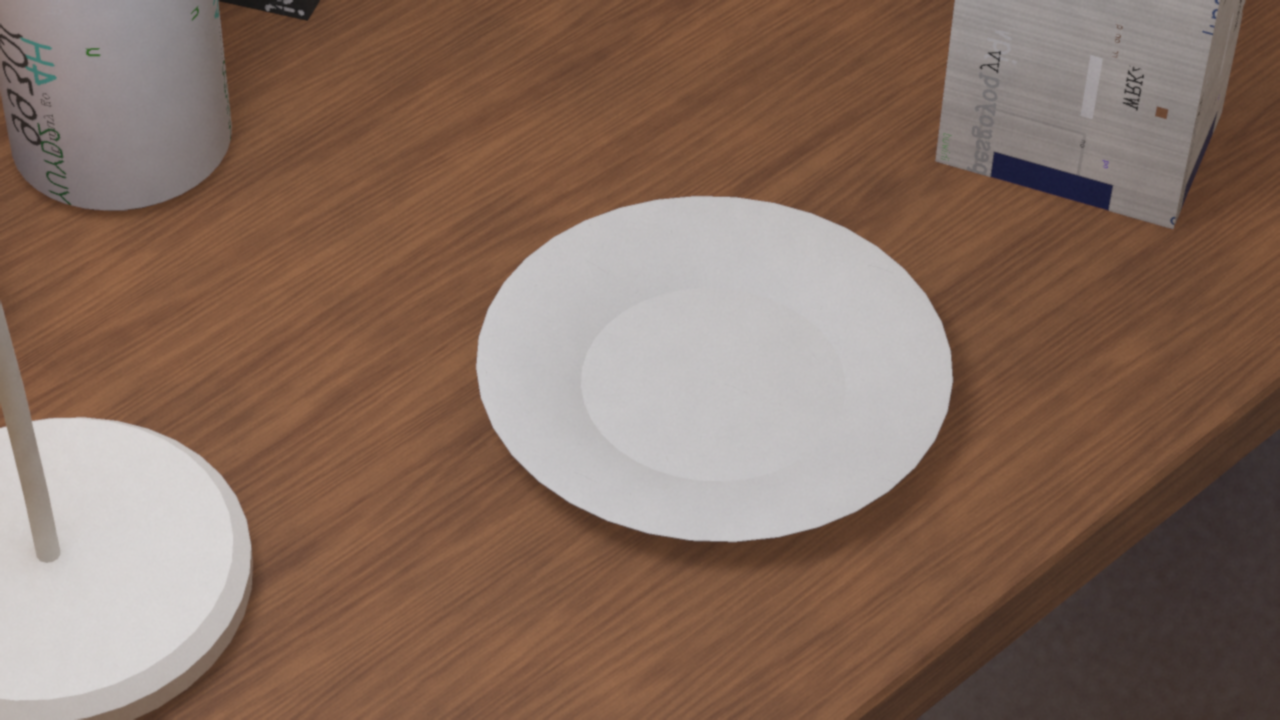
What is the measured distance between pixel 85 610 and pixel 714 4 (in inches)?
14.34

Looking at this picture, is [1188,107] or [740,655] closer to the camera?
[740,655]

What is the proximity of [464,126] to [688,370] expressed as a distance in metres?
0.146

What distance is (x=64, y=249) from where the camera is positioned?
3.357ft

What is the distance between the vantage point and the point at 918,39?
1108 millimetres

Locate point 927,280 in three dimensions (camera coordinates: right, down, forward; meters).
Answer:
(0.098, -0.027, 1.020)

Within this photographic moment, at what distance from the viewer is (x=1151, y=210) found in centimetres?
103.7

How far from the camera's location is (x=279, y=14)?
1110 mm

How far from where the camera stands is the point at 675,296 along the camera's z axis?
1.007 m

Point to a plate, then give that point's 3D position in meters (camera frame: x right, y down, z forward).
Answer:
[714, 368], at (0.025, 0.003, 0.984)

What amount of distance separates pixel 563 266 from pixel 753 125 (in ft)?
0.361

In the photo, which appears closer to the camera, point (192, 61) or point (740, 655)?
point (740, 655)

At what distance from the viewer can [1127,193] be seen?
1.036 m

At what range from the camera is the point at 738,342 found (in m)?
0.993

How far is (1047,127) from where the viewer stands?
1.030 metres

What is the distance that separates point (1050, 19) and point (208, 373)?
0.995ft

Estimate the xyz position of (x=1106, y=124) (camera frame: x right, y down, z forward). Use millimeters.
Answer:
(159, -80, 1018)
